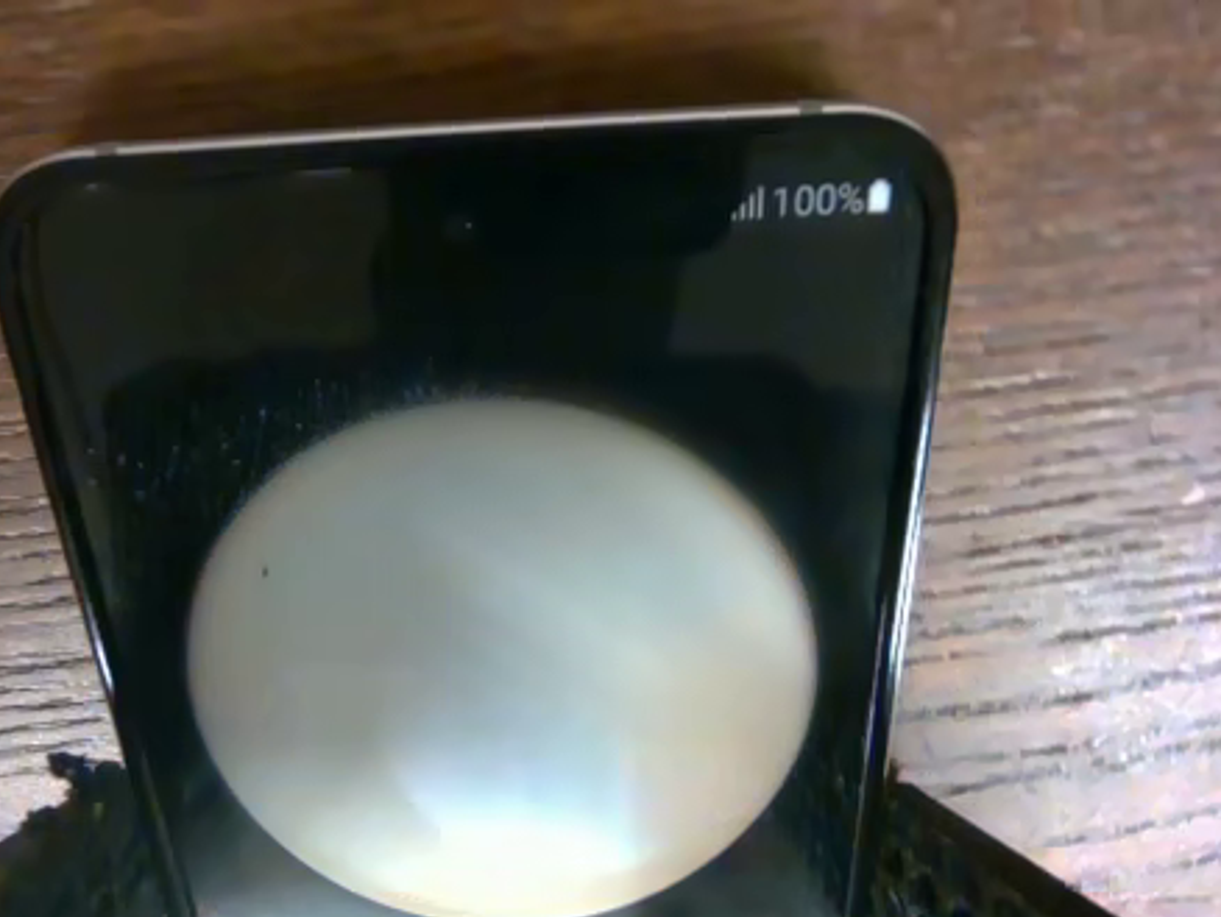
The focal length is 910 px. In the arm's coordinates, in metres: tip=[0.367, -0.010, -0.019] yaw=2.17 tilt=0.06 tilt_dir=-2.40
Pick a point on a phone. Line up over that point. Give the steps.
Phone: at (472, 558)
Spot straight below the gripper: (521, 822)
Offset right in the picture: about -0.004 m
Offset up in the picture: about 0.034 m
Picture right, in the arm's axes = (cos(yaw), sin(yaw)) = (cos(2.17), sin(2.17)) = (-0.564, 0.826)
Picture up, in the arm's axes = (-sin(yaw), cos(yaw)) = (-0.826, -0.564)
Move = offset right * picture right + offset up * picture up = -0.004 * (-0.564, 0.826) + 0.034 * (-0.826, -0.564) = (-0.026, -0.022) m
New position = tip + move = (0.367, -0.010) + (-0.026, -0.022) = (0.341, -0.032) m
Length of the move = sqrt((-0.026)^2 + (-0.022)^2) = 0.034 m
Already lined up (within 0.02 m)? 0.034 >= 0.02, so no
